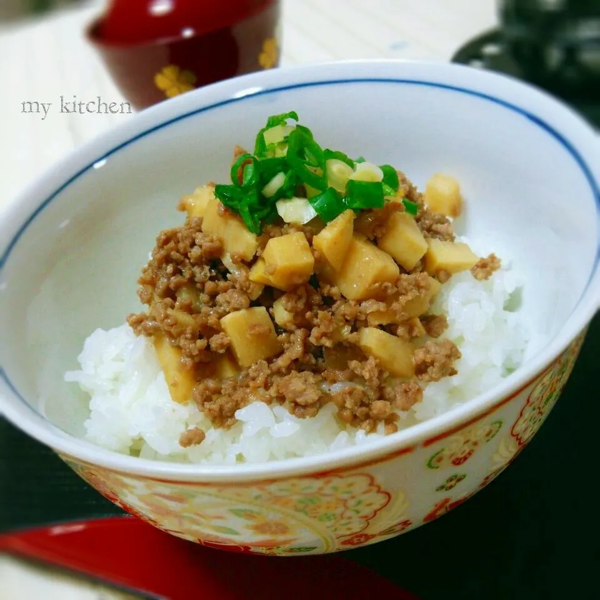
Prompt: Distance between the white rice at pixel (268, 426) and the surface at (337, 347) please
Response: 2.0 centimetres.

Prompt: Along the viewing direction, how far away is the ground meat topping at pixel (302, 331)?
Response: 17.3 centimetres.

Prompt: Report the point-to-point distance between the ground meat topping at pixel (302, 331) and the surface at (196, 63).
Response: 10.5 centimetres.

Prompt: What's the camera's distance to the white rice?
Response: 17.0 centimetres.

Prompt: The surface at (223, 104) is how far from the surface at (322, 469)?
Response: 10.3 centimetres.

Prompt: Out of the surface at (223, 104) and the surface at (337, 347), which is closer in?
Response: The surface at (337, 347).

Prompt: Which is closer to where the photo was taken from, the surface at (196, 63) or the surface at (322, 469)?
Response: The surface at (322, 469).

